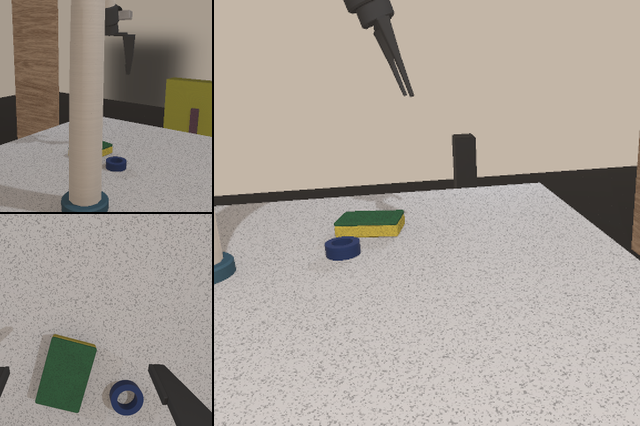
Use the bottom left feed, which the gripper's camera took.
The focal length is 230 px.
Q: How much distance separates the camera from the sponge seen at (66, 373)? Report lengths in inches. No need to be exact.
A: about 14 inches
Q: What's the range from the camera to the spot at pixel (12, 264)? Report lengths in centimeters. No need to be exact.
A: about 34 centimeters
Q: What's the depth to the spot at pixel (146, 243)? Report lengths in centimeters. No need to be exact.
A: about 36 centimeters
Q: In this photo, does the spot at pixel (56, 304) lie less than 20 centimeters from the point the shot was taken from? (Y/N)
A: N
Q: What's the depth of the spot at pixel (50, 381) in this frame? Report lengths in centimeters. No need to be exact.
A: about 35 centimeters
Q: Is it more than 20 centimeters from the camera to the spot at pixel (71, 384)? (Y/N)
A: Y
